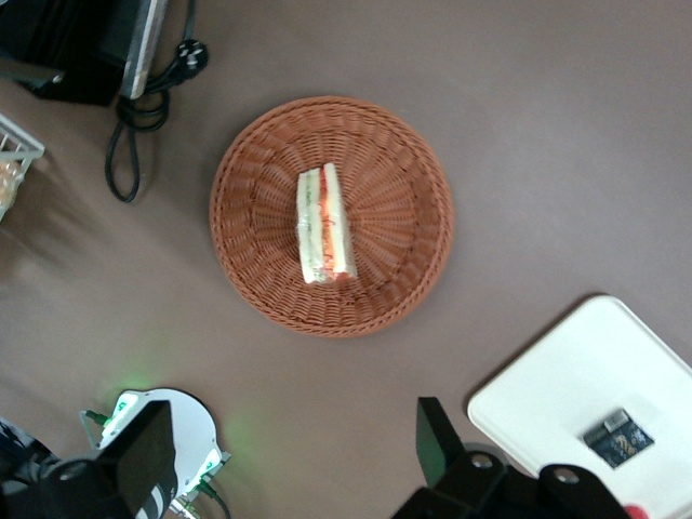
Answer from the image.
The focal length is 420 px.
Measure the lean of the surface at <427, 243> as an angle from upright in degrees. 29
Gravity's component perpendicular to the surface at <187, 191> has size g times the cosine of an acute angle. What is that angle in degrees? 0
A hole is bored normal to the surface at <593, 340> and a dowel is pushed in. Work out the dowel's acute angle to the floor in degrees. 89
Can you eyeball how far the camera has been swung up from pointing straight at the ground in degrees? 17
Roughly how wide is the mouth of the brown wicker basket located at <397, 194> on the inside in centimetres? 27.3
